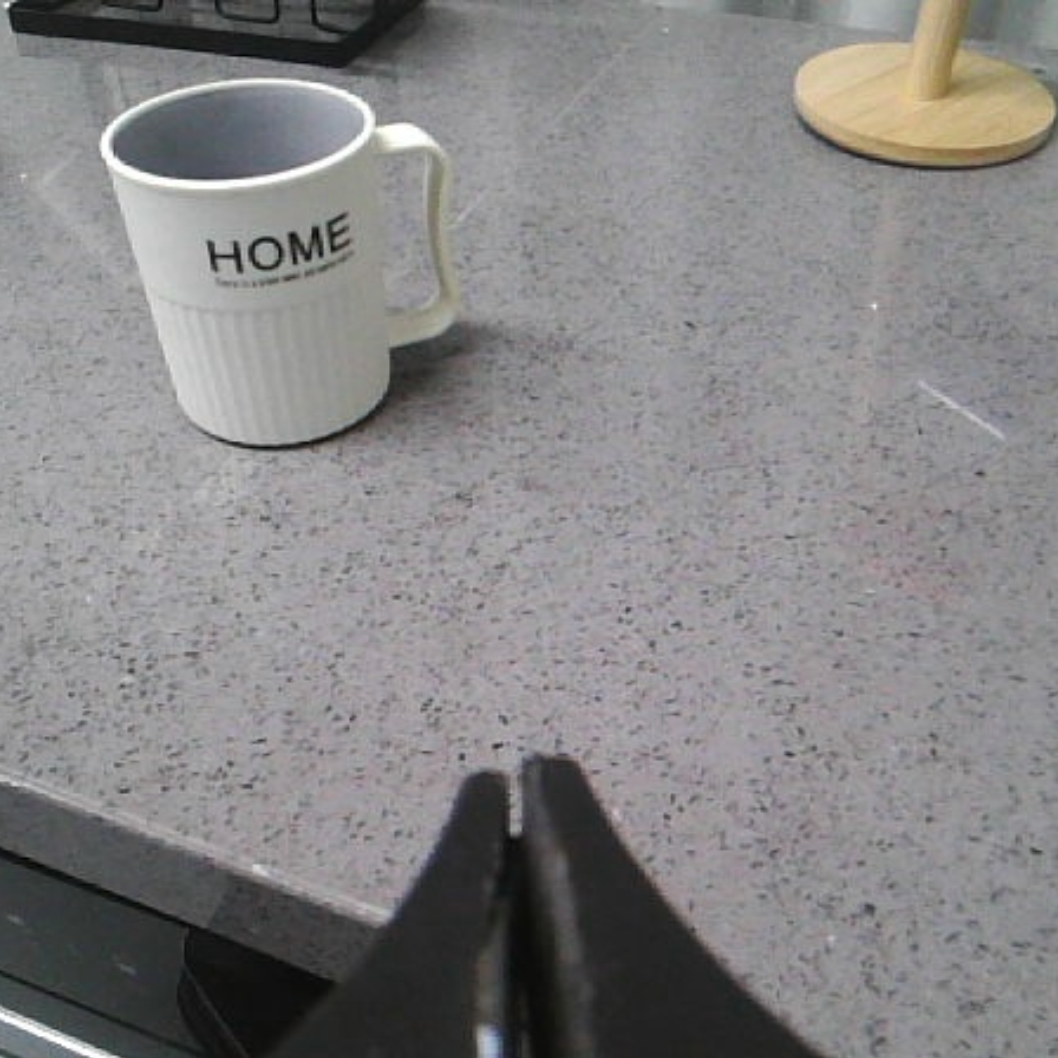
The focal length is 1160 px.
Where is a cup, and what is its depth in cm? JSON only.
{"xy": [246, 183], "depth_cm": 32.9}
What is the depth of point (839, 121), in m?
0.562
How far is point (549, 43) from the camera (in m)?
0.678
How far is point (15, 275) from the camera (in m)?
0.486
